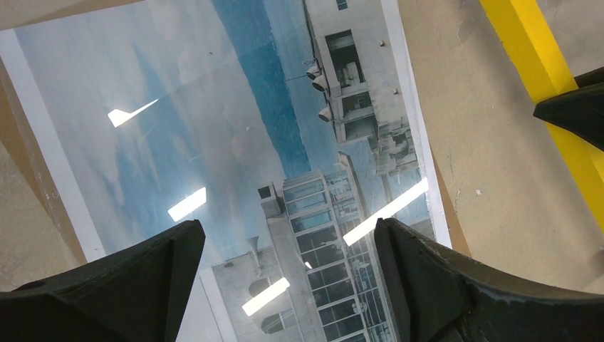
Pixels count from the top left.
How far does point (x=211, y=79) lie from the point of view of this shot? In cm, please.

23.7 cm

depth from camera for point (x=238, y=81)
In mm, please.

240 mm

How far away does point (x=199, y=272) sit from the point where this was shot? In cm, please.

25.1 cm

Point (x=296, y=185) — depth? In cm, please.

25.7 cm

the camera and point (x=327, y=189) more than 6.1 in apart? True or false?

True

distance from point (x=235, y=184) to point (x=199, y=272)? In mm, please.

79 mm

